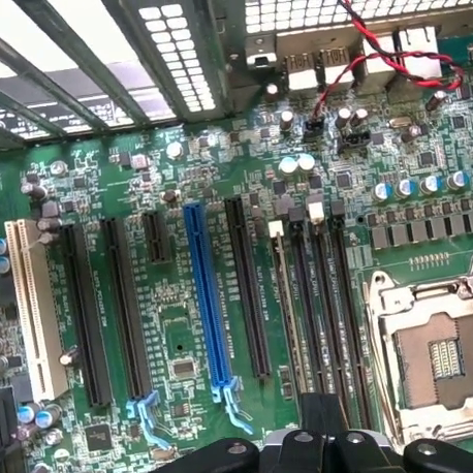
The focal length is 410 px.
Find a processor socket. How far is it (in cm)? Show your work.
Pixel: (441, 336)
Endpoints: (433, 282), (458, 439)
Span in pixels = √((458 - 433)² + (439 - 282)²) = 159 px
Real span ≈ 8.4 cm
Depth = focal length × real span / span in pixels = 410 × 8.4 / 159 = 21.7 cm
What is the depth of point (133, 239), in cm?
20.8
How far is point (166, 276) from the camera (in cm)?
20.9
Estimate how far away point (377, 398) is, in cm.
21.3
